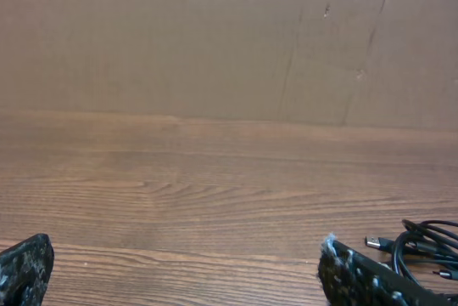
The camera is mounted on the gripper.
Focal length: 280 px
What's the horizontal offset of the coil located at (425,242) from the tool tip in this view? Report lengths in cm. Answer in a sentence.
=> Lining my fingers up with the coil located at (425,242) takes a sideways move of 24.0 centimetres to the right.
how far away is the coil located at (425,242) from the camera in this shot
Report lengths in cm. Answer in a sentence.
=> Measured from the camera, the coil located at (425,242) is 27.8 centimetres away.
